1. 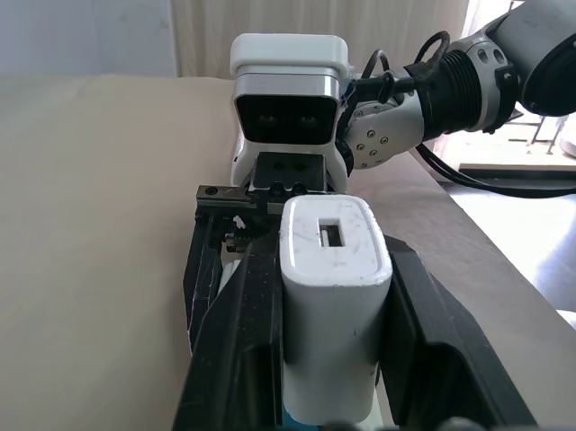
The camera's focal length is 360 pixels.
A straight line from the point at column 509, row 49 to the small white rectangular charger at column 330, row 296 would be 25.4 cm long.
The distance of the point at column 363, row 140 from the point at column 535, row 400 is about 17.3 cm.
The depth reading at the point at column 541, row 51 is 21.8 cm.
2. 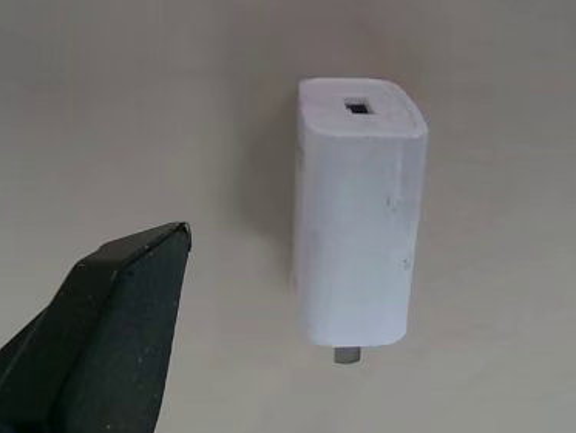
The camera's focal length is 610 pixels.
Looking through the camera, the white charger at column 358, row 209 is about 12.1 cm away.
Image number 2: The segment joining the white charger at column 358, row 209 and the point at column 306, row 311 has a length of 2.8 cm.
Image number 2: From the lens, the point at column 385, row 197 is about 12.0 cm away.
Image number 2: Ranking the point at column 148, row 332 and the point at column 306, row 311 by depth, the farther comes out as the point at column 306, row 311.
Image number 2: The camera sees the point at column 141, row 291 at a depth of 8.2 cm.
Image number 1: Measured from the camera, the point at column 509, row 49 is 23.6 cm away.
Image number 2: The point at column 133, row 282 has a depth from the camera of 7.9 cm.
